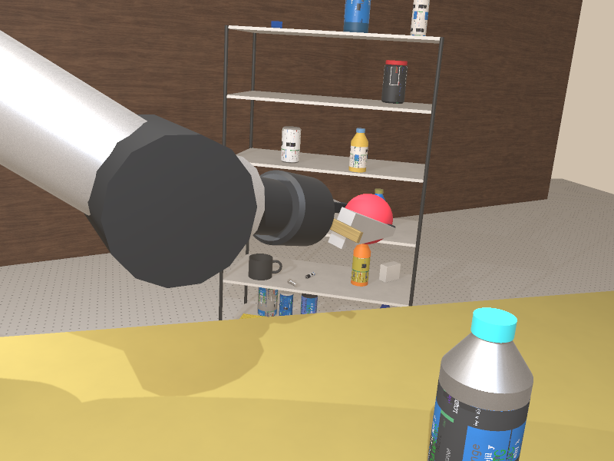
camera proximity point (32, 283) vs point (520, 363): Point (520, 363)
distant one of the bottle at (482, 394), point (328, 195): Point (328, 195)
more distant: point (512, 425) or point (288, 424): Point (288, 424)
